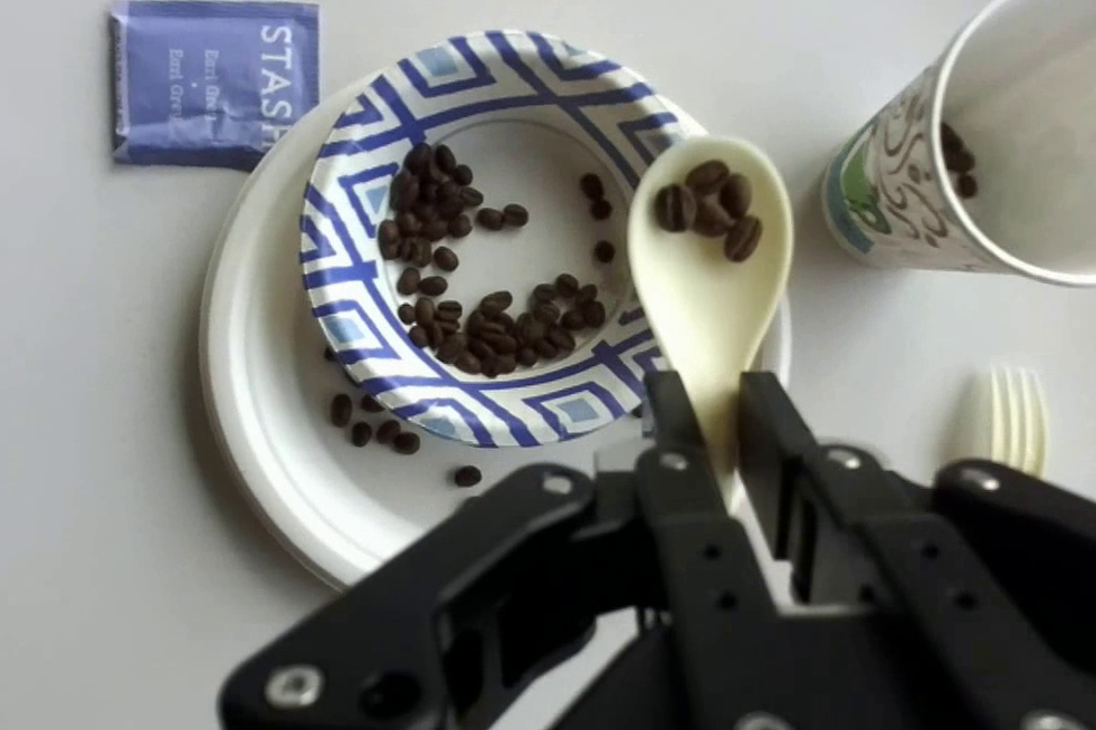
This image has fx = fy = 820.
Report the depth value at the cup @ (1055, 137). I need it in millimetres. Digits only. 295
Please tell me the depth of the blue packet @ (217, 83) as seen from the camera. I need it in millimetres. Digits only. 314
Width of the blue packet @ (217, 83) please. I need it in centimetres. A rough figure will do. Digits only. 8
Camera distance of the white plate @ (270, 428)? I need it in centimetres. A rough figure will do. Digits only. 31
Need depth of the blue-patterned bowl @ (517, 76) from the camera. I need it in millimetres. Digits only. 303
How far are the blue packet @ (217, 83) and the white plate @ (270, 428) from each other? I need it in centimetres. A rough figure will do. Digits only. 13
